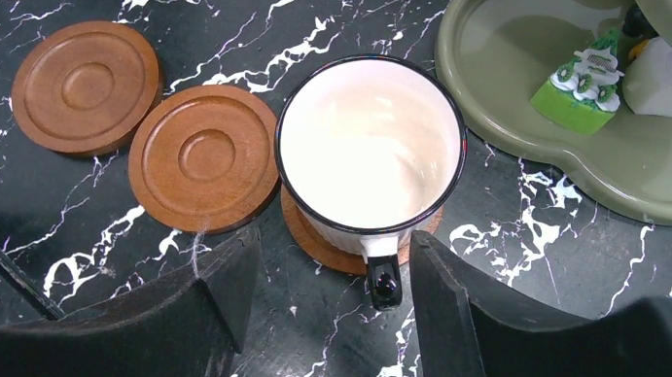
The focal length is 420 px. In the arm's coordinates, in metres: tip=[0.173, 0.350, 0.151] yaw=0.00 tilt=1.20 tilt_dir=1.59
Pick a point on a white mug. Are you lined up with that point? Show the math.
White mug: pixel (371, 149)
Spot straight below the gripper: (351, 281)
Error right in the picture ≈ 0.015 m
Error up in the picture ≈ 0.049 m
Picture right, in the arm's axes = (cos(yaw), sin(yaw)) = (cos(0.00), sin(0.00)) = (1.000, 0.000)
Picture up, in the arm's axes = (-sin(yaw), cos(yaw)) = (0.000, 1.000)
Move = error right × picture right + error up × picture up = 0.015 × (1.000, 0.000) + 0.049 × (0.000, 1.000) = (0.015, 0.049) m
New position = tip + move = (0.173, 0.350) + (0.015, 0.049) = (0.188, 0.399) m
Distance to move = √(0.015² + 0.049²) = 0.051 m
Lined up (within 0.02 m)? 0.051 ≥ 0.02, so no
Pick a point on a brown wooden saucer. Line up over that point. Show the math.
Brown wooden saucer: pixel (320, 251)
Spot straight below the gripper: (351, 281)
Error right in the picture ≈ -0.019 m
Error up in the picture ≈ 0.018 m
Picture right, in the arm's axes = (cos(yaw), sin(yaw)) = (cos(0.00), sin(0.00)) = (1.000, 0.000)
Picture up, in the arm's axes = (-sin(yaw), cos(yaw)) = (0.000, 1.000)
Move = error right × picture right + error up × picture up = -0.019 × (1.000, 0.000) + 0.018 × (0.000, 1.000) = (-0.019, 0.018) m
New position = tip + move = (0.173, 0.350) + (-0.019, 0.018) = (0.154, 0.368) m
Distance to move = √((-0.019)² + 0.018²) = 0.026 m
Lined up to begin with (within 0.02 m)? 0.026 ≥ 0.02, so no
